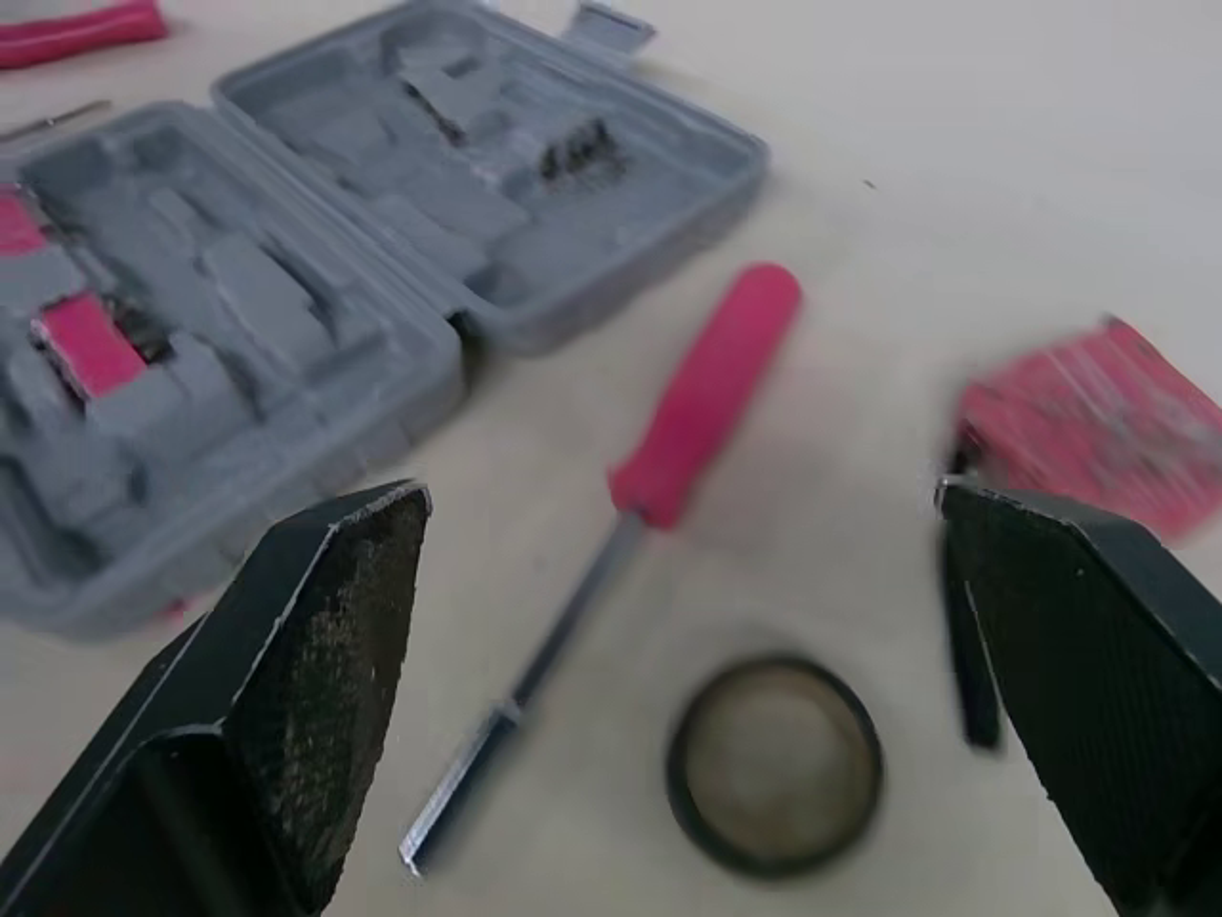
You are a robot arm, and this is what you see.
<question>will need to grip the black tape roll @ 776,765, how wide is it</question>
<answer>0.047 m</answer>
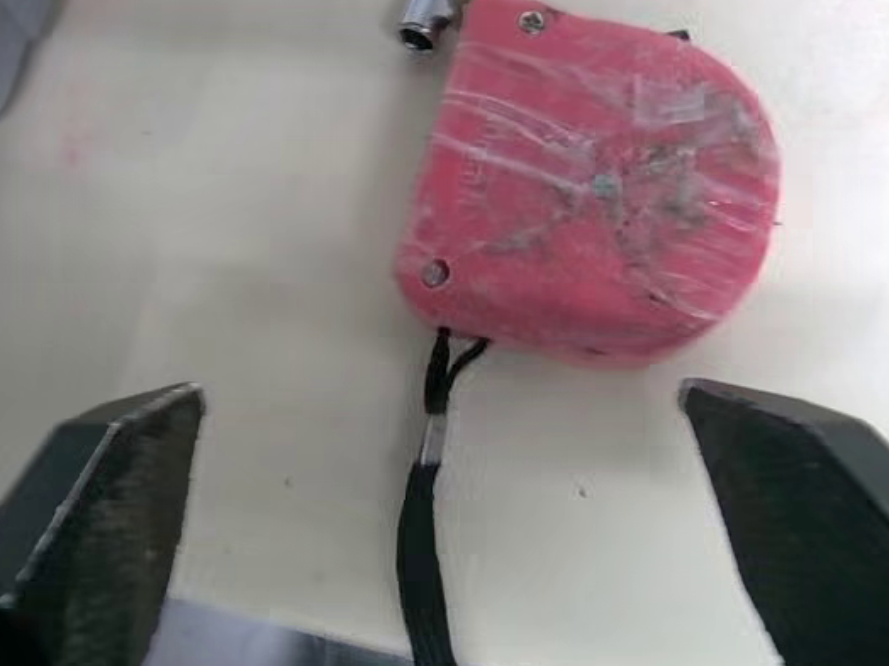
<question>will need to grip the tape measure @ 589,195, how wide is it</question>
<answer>0.056 m</answer>
